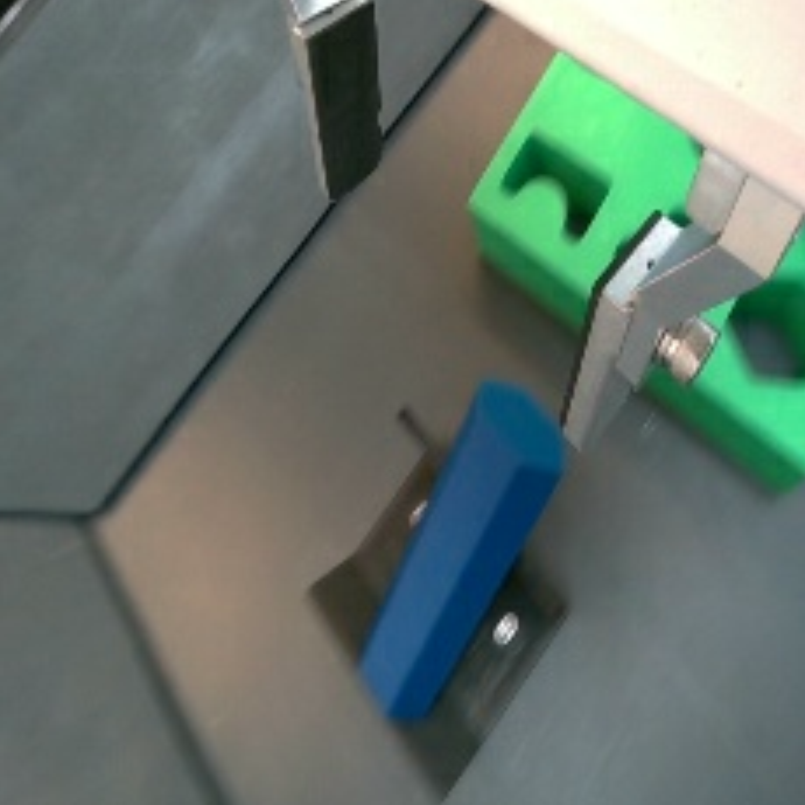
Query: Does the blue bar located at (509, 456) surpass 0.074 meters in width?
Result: No.
